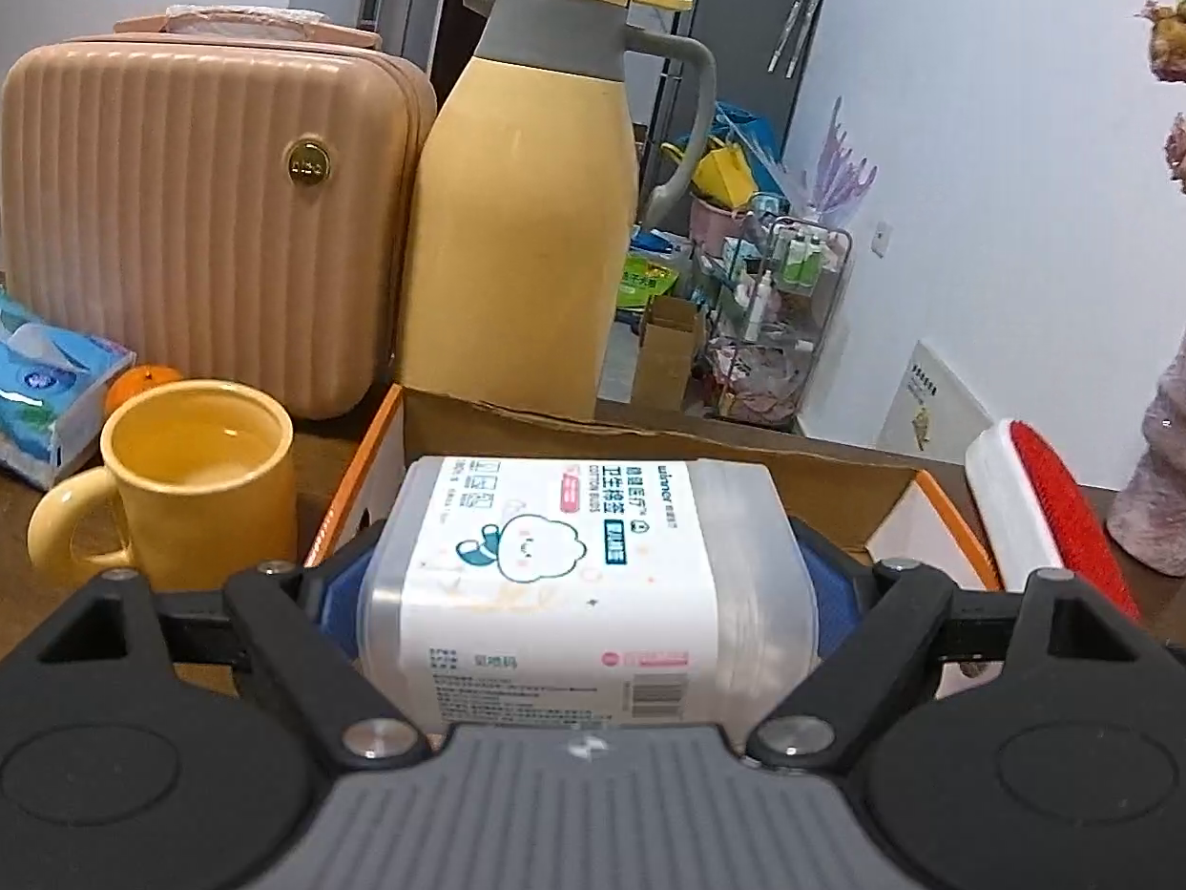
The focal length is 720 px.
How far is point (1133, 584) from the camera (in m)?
0.45
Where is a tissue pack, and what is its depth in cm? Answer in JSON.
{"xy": [18, 387], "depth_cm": 30.0}
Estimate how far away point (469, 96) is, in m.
0.38
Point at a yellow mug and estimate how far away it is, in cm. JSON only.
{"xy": [219, 517], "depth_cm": 26.9}
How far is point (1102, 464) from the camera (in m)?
0.83
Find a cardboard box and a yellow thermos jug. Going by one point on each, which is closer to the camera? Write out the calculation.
Cardboard box: pixel (670, 323), depth ~ 218.0 cm
Yellow thermos jug: pixel (527, 167), depth ~ 37.9 cm
Depths: 37.9 < 218.0
Answer: yellow thermos jug
